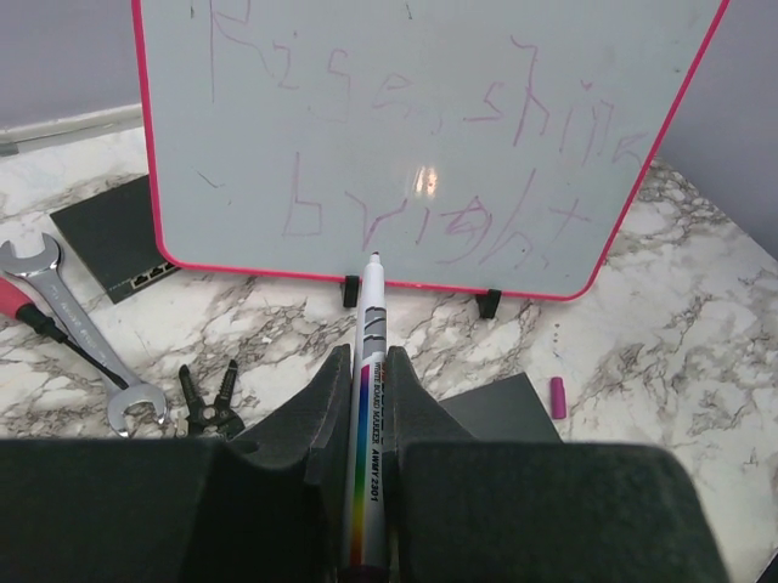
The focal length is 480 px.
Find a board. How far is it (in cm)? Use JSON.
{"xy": [471, 140], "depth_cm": 38.9}
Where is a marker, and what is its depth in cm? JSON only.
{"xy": [362, 561], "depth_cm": 9.7}
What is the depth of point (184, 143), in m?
0.365
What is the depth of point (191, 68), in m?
0.336
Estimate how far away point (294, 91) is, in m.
0.353
